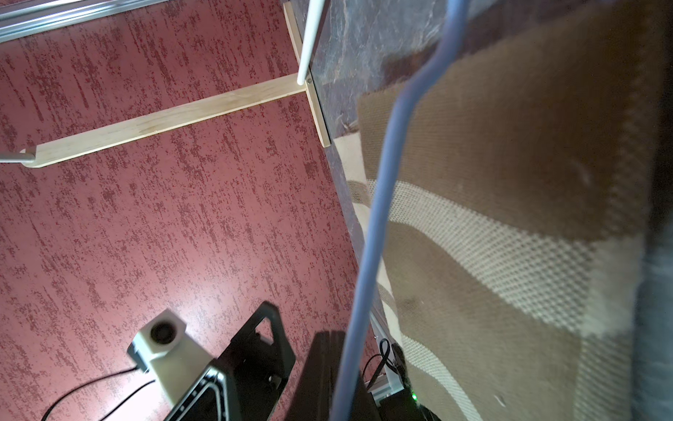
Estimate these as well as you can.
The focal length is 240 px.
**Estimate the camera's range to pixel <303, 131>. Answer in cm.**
I'd say 58.7 cm.

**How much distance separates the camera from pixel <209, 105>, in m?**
The camera is 0.412 m from pixel <209, 105>.

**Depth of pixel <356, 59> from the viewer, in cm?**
Looks like 22.6 cm.

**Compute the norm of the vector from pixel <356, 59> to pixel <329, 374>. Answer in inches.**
About 9.2 in.

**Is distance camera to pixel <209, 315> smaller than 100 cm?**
yes

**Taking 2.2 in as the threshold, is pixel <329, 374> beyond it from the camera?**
yes

